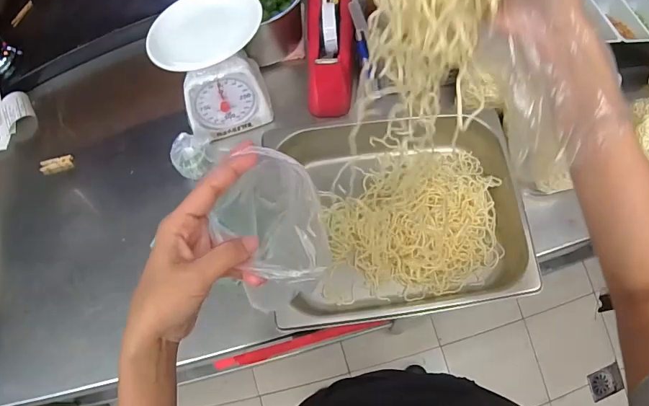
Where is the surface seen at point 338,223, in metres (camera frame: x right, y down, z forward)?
(0.018, 0.027, 0.571)

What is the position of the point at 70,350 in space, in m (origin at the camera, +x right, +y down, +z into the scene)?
(-0.399, 0.206, 0.570)

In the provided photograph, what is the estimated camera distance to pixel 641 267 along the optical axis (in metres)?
0.256

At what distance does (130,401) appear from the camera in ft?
0.941

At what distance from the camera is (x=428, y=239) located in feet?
1.735

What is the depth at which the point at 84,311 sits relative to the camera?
585 mm

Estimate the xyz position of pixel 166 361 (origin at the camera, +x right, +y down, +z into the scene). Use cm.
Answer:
(-12.2, 11.4, 30.3)

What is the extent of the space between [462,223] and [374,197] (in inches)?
4.80

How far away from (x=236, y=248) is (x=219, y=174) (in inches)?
2.25

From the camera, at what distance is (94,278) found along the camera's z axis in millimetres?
596

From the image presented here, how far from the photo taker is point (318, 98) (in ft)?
2.017

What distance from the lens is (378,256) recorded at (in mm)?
555

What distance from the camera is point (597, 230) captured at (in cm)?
27.1

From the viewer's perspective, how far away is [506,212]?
55.0 cm
